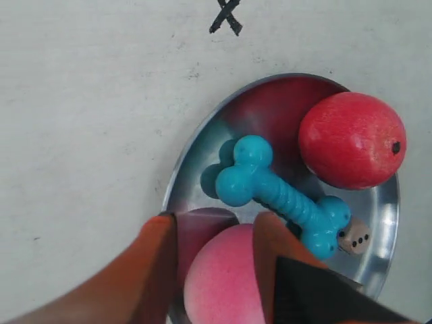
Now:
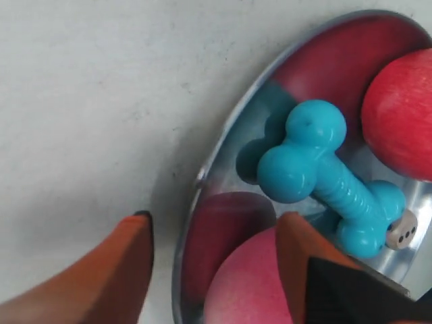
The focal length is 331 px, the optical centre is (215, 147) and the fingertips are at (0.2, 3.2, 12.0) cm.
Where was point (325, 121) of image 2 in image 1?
[254, 147]
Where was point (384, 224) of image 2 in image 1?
[331, 229]
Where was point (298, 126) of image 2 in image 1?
[236, 152]
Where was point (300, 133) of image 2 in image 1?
[238, 156]
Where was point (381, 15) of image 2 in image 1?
[295, 77]
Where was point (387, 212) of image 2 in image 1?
[333, 219]
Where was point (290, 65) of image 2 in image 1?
[229, 114]
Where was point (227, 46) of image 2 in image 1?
[183, 106]
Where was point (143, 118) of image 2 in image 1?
[132, 152]
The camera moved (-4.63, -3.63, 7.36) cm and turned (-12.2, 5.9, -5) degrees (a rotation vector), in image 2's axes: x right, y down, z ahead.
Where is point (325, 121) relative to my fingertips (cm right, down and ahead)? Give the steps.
Match in image 1: (254, 147)
Lens distortion: small
Without the rotation = (254, 147) rotated by (12.2, -5.9, 5) degrees = (223, 78)
Disparity in x = 223 - 325 = -102 px
Pixels from centre = 223 - 215 = 8 px
Depth = (focal length · move right - pixels from centre · move ahead) / disparity = (331 · (-4.63) - 8 · 7.36) / (-102) = (-1532.53 - 58.88) / (-102) = -1591.41 / (-102) = 15.6 cm
Right of the camera = (x - centre x) · depth / focal length = (325 - 215) · 15.6 / 331 = 5.2 cm
Down from the camera = (y - centre y) · depth / focal length = (121 - 147) · 15.6 / 331 = -1.2 cm
From the fingertips = (right, down, depth) - fingertips = (5.2, -1.2, 15.6) - (0.2, 3.2, 12.0) = (5.0, -4.4, 3.6) cm
If I closed now, would that point be between the fingertips? no
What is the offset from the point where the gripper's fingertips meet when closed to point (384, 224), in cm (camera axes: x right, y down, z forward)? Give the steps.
Match in image 1: (331, 229)
Lens distortion: small
Without the rotation = (331, 229) rotated by (12.2, -5.9, 5) degrees = (287, 163)
Disparity in x = 287 - 384 = -97 px
Pixels from centre = 287 - 215 = 72 px
Depth = (focal length · move right - pixels from centre · move ahead) / disparity = (331 · (-4.63) - 72 · 7.36) / (-97) = (-1532.53 - 529.92) / (-97) = -2062.45 / (-97) = 21.3 cm
Right of the camera = (x - centre x) · depth / focal length = (384 - 215) · 21.3 / 331 = 10.9 cm
Down from the camera = (y - centre y) · depth / focal length = (224 - 147) · 21.3 / 331 = 5.0 cm
From the fingertips = (right, down, depth) - fingertips = (10.9, 5.0, 21.3) - (0.2, 3.2, 12.0) = (10.7, 1.8, 9.3) cm
If I closed now, would that point be between the fingertips? no
